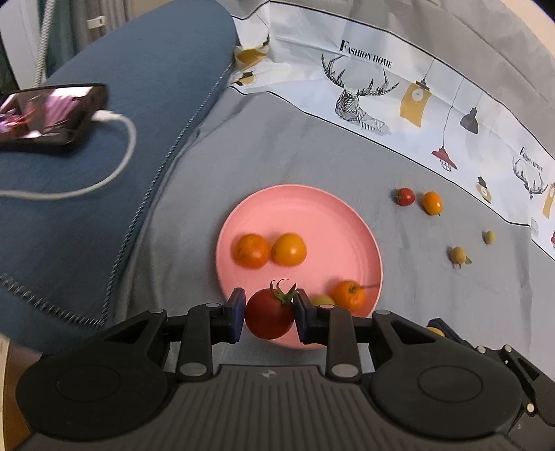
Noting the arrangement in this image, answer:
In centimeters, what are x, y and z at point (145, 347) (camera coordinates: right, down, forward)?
(-3.8, 3.5, 6.6)

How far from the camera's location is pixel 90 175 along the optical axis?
0.536 ft

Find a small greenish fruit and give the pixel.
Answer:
[320,299]

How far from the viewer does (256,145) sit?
37.3 cm

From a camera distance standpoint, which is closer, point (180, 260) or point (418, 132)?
point (180, 260)

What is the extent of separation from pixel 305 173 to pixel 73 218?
0.309 meters

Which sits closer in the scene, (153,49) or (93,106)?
(93,106)

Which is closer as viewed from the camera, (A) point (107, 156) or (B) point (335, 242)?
(A) point (107, 156)

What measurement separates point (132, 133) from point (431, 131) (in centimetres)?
60.7

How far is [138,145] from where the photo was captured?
222 millimetres

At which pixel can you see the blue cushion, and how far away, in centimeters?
(103,173), 17.3 centimeters

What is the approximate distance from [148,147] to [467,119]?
2.277 ft

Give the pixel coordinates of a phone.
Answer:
[48, 118]

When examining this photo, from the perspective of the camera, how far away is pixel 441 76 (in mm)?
419

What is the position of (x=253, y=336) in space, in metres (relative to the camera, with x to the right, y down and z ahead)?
(-0.019, 0.111, 0.260)

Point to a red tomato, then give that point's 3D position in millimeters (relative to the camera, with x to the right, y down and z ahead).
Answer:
(269, 318), at (-1, 47, 136)

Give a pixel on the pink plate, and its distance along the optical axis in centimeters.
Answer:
(312,215), 33.1 centimeters

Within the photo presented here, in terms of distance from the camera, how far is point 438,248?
0.363m

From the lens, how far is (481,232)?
40.1 centimetres

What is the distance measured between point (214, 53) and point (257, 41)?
0.387 ft

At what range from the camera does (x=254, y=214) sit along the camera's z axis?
0.311 metres

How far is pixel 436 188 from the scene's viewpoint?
0.424 m
